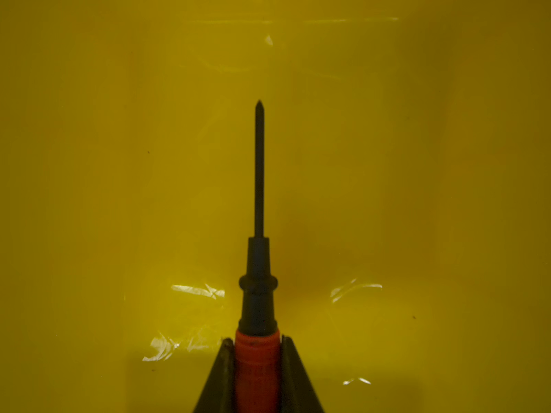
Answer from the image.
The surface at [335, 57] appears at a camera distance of 4 in.
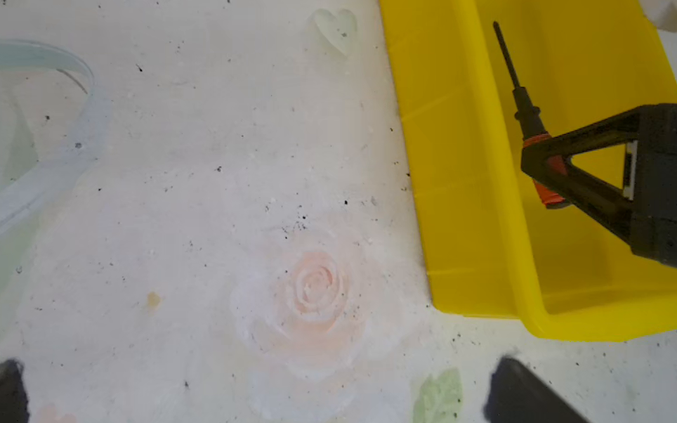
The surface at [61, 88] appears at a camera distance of 8 in.
